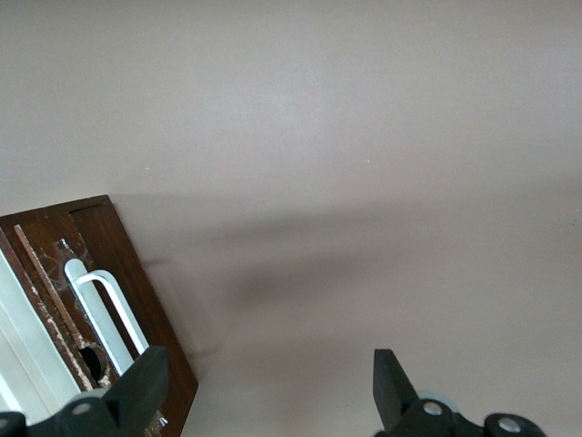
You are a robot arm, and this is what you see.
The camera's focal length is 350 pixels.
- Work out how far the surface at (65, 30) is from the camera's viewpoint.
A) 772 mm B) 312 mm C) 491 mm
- C
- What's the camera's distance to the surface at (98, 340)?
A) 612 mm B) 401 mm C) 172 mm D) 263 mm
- B
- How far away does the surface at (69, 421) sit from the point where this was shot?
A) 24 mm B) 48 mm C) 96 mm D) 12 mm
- C
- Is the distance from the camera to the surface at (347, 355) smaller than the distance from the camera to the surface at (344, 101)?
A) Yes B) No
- B
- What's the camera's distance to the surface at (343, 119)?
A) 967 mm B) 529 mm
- B
